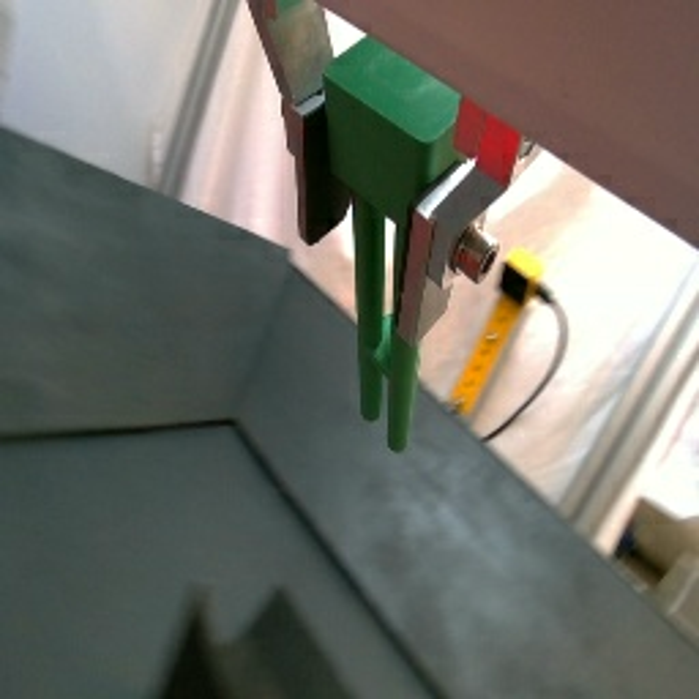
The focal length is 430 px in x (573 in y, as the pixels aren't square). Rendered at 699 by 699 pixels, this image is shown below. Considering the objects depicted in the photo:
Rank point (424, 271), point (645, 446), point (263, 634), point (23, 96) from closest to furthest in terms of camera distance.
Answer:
1. point (424, 271)
2. point (263, 634)
3. point (645, 446)
4. point (23, 96)

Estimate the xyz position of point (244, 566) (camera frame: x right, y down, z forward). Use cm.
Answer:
(-9.0, 15.0, 39.8)

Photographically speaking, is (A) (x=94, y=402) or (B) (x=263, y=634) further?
(A) (x=94, y=402)

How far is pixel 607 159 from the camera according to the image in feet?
0.212

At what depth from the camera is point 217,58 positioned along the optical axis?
0.922 m

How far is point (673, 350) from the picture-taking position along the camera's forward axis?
1.586 ft

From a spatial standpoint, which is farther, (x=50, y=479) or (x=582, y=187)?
(x=582, y=187)

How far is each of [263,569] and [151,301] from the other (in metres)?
0.250

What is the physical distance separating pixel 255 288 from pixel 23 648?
41.9 centimetres

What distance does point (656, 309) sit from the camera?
514 mm

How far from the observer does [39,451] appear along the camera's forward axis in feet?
1.200

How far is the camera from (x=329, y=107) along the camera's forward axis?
125mm

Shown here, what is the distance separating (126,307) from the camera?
0.450 meters

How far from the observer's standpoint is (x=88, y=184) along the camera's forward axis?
0.430m

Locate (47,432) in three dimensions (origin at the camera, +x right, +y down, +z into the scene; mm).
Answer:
(-261, 54, 376)

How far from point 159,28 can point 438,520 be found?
934 millimetres

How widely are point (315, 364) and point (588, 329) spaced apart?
0.360 metres

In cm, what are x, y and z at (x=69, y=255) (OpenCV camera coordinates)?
(-26.1, -7.0, 40.7)

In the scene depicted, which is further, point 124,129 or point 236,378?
point 124,129

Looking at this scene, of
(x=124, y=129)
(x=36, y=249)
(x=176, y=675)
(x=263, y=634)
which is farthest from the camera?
(x=124, y=129)

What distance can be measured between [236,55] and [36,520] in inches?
32.11

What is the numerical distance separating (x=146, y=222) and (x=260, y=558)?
11.98 inches

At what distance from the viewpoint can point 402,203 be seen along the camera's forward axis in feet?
0.402
